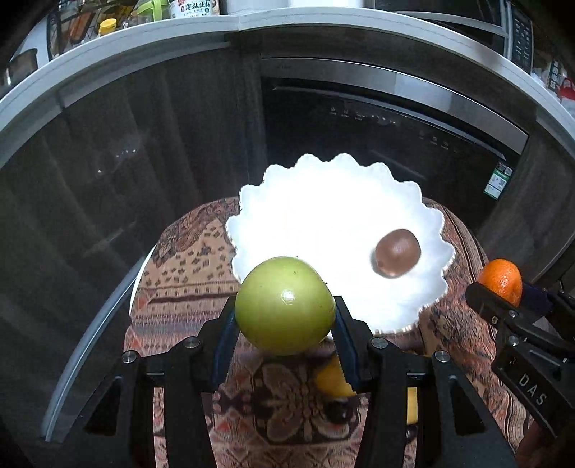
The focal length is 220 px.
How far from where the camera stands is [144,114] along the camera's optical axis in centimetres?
25.6

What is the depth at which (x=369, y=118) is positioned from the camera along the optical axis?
1.215 feet

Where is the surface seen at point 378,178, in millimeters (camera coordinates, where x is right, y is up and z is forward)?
(150, 105, 320)

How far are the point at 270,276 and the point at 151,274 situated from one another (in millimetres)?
269

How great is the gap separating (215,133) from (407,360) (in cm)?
50.0

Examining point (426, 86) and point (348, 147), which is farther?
point (348, 147)

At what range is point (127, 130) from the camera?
24.3cm

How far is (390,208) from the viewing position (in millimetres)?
312

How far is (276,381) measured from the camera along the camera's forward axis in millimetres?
202

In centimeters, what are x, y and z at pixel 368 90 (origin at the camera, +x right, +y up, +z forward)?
(16.1, 29.5, 32.8)

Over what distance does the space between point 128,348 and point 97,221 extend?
0.20 m

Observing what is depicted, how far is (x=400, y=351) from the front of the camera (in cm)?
6.6

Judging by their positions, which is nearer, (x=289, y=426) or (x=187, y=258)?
(x=289, y=426)

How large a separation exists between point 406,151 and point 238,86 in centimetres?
40.3

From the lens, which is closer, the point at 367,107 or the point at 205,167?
the point at 367,107

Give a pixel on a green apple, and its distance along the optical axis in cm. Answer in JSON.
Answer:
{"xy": [284, 304], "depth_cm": 8.8}

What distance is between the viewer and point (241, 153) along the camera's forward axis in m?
0.54

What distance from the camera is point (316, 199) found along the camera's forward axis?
33.7cm
